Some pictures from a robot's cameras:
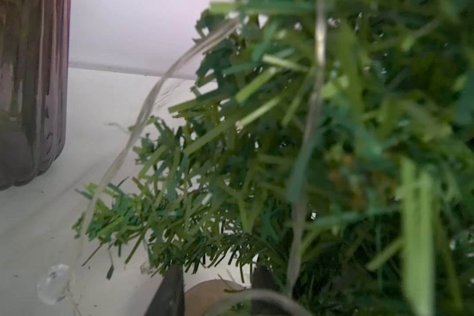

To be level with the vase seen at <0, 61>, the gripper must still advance 0.124 meters.
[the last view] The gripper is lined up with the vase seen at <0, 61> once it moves 0.145 meters left and 0.030 meters up.
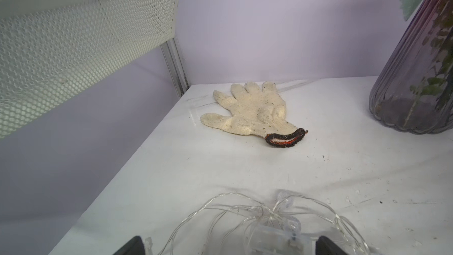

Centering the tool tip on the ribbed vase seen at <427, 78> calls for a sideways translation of 0.217 meters right.
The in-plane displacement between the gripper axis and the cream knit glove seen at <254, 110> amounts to 0.040 meters right and 0.006 meters up.
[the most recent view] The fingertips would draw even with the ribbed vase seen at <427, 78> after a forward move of 0.140 meters.
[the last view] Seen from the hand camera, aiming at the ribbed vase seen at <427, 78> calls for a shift up.
